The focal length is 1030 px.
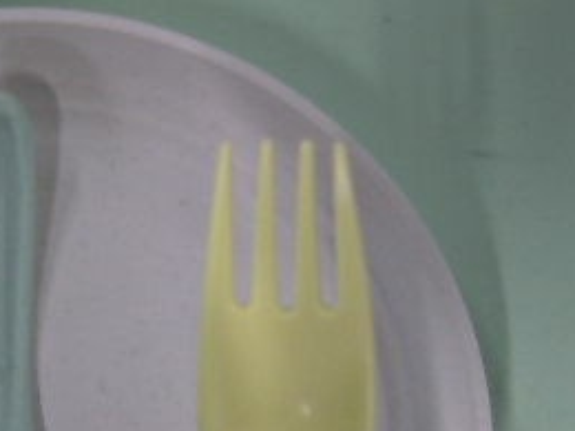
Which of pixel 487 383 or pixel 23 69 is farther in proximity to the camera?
pixel 487 383

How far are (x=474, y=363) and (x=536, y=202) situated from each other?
4.5cm

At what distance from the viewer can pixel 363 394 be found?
0.161 meters

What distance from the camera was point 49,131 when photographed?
226mm

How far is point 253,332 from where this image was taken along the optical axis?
16.2 cm

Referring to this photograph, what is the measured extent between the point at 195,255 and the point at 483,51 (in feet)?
0.265

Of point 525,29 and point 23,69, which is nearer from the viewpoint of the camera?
point 23,69

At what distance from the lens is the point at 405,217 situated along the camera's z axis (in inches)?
8.51

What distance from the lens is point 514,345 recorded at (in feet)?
0.816

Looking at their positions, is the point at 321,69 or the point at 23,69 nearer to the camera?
the point at 23,69

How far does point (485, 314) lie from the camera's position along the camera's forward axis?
24.7 centimetres

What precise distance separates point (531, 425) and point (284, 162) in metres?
0.090

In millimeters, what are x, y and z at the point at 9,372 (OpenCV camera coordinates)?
(-64, 36, 231)

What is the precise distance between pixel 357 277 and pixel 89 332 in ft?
0.294

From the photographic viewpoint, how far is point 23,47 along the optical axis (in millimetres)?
212

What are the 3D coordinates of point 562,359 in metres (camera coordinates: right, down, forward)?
(0.065, 0.034, 0.250)

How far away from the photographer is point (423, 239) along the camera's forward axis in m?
0.217

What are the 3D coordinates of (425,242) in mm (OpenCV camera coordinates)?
(29, 6, 217)

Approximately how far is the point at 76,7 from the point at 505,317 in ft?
0.404

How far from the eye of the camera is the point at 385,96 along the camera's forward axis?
24.1cm

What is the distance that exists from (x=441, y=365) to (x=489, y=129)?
56mm
